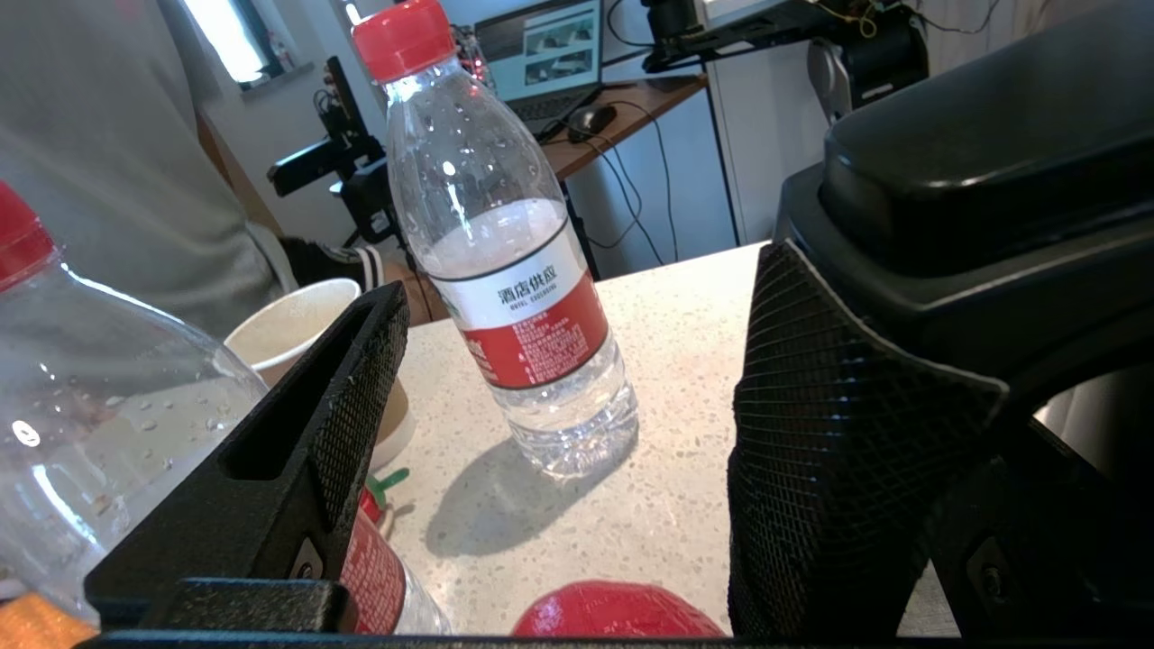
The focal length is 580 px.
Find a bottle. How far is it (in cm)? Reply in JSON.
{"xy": [506, 252], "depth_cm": 22.1}
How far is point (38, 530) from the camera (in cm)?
11.8
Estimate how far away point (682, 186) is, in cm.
160.1
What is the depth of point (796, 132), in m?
1.46
